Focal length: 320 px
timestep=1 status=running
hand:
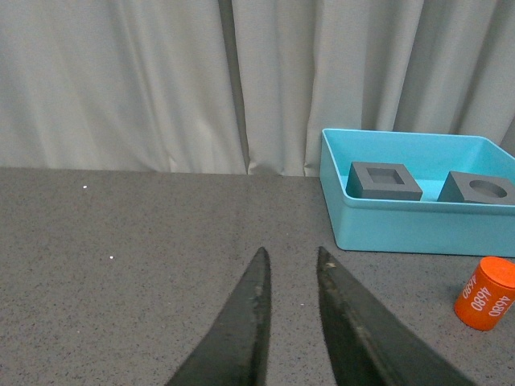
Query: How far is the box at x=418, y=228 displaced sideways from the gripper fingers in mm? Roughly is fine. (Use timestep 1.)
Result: 220 mm to the right
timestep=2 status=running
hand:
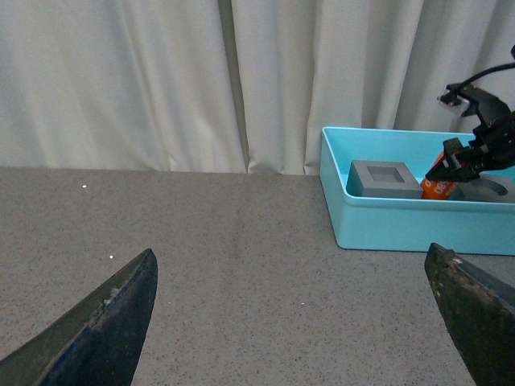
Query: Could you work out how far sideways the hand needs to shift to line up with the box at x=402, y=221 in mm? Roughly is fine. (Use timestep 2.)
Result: 193 mm to the right
